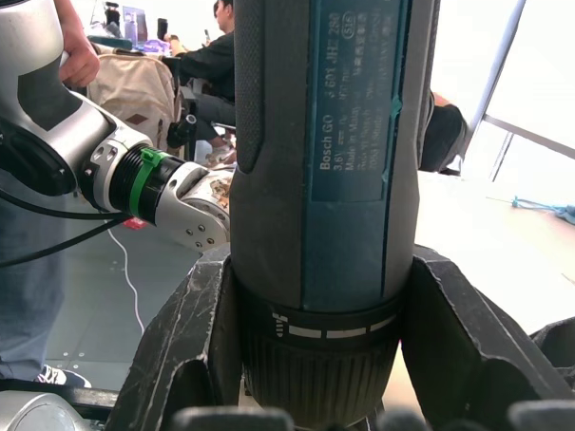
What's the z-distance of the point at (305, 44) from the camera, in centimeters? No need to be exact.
~6 cm

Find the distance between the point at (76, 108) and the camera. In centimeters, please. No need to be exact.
~25 cm

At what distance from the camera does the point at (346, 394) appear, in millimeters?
~79 mm

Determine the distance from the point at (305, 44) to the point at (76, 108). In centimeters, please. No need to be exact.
~25 cm

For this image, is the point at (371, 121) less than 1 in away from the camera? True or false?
false

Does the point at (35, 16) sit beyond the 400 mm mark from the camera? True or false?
false

